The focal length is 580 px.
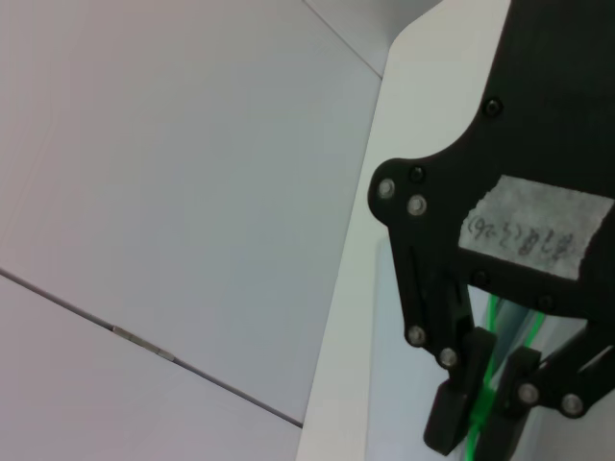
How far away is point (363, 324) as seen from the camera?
1.517 ft

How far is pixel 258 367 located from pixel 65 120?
0.219 meters

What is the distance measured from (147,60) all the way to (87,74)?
0.049 meters

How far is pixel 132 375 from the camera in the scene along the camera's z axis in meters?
0.371

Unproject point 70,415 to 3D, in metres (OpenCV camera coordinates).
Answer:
(-0.133, 0.106, 0.342)

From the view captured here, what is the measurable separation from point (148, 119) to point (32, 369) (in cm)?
18.0

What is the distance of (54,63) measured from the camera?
14.68 inches

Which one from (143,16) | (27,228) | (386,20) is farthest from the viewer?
(386,20)

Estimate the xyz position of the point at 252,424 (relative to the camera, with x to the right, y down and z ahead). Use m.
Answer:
(-0.035, 0.140, 0.427)

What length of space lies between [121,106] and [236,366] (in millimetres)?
200

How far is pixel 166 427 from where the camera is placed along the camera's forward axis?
381mm

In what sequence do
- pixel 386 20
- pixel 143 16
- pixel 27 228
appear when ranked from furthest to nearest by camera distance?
pixel 386 20 → pixel 143 16 → pixel 27 228

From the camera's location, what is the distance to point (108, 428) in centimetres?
35.5

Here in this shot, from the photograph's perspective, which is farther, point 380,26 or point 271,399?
point 380,26

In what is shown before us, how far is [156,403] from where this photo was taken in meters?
0.379

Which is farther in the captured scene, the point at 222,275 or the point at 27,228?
the point at 222,275

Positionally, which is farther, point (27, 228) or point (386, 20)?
point (386, 20)

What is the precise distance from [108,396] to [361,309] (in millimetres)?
205

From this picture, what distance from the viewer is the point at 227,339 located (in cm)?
42.4

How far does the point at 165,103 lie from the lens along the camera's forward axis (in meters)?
0.423

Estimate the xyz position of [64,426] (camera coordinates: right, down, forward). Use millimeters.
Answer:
(-135, 111, 338)

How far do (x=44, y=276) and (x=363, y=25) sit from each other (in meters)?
0.401

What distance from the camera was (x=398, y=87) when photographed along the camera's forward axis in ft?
1.873
